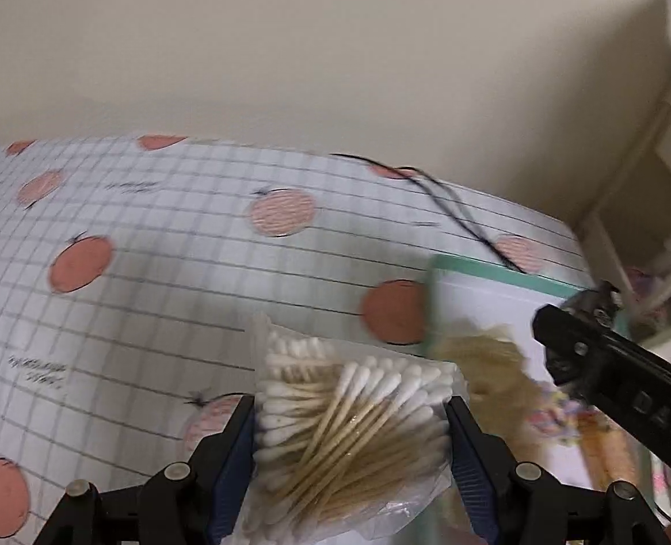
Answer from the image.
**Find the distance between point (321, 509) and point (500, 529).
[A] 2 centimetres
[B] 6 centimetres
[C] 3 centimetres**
B

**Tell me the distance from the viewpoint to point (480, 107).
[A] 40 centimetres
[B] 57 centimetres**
A

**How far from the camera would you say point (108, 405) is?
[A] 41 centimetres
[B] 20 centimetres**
B

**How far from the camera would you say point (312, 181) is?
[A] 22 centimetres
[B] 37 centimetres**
B

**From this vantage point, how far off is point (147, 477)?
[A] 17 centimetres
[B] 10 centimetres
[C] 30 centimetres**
A

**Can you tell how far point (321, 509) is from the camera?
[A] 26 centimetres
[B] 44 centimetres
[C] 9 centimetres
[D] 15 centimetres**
C

